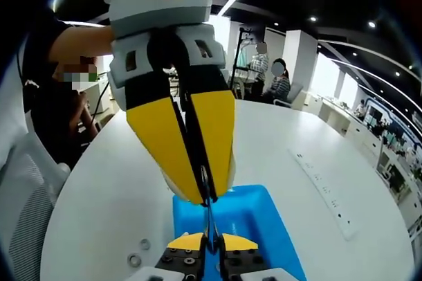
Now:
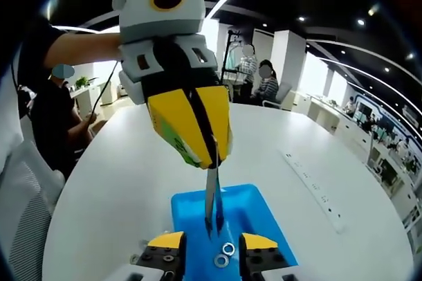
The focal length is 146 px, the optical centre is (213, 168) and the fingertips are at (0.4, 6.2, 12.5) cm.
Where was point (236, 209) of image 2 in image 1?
[243, 210]
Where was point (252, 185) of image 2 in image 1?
[261, 186]
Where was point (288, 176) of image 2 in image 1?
[299, 178]
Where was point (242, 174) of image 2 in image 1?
[251, 173]
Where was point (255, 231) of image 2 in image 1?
[262, 235]
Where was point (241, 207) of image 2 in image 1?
[249, 209]
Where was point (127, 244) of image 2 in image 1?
[126, 243]
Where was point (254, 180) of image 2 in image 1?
[264, 180]
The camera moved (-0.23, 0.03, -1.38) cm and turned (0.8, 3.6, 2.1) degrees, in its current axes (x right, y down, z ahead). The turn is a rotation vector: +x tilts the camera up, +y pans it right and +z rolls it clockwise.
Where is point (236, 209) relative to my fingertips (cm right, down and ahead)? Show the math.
Match in image 1: (243, 210)
Lens distortion: small
Without the rotation = (243, 210) rotated by (-0.8, -3.6, -2.1) degrees = (235, 211)
Disparity in y = 211 - 209 = 2 px, too small to triangulate
Depth: about 22.4 cm
Right of the camera = (x - centre x) * depth / focal length = (236 - 213) * 22.4 / 146 = 3.5 cm
Down from the camera = (y - centre y) * depth / focal length = (209 - 168) * 22.4 / 146 = 6.3 cm
Offset = (right, down, depth) - fingertips = (3.5, 6.3, 22.4) - (0.4, 6.2, 12.5) = (3.1, 0.1, 9.9) cm
If I closed now, would that point be between the fingertips? no
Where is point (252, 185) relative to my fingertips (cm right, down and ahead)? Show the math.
Match in image 1: (261, 186)
Lens distortion: small
Without the rotation = (261, 186) rotated by (-0.8, -3.6, -2.1) degrees = (252, 186)
Disparity in y = 186 - 185 = 1 px, too small to triangulate
Depth: about 20.5 cm
Right of the camera = (x - centre x) * depth / focal length = (252 - 213) * 20.5 / 146 = 5.5 cm
Down from the camera = (y - centre y) * depth / focal length = (185 - 168) * 20.5 / 146 = 2.4 cm
Offset = (right, down, depth) - fingertips = (5.5, 2.4, 20.5) - (0.4, 6.2, 12.5) = (5.1, -3.8, 8.0) cm
If I closed now, would that point be between the fingertips? no
